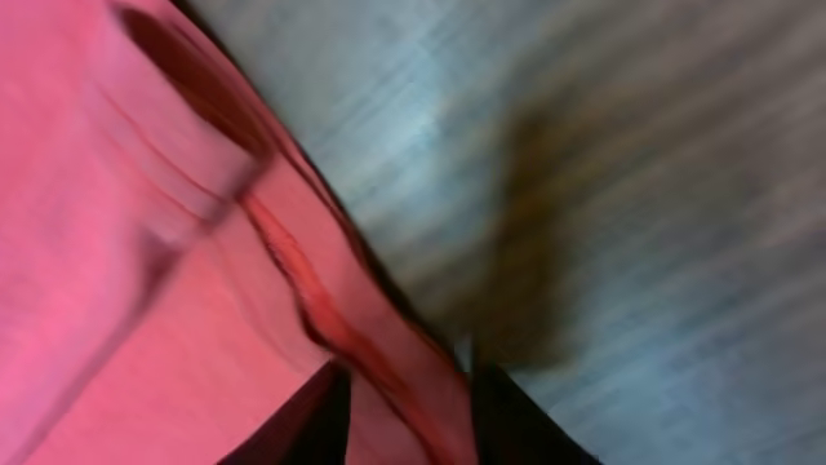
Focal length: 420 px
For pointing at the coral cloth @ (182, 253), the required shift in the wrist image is up.
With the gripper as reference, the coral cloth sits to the left.
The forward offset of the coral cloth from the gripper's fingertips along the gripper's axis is 25 mm.
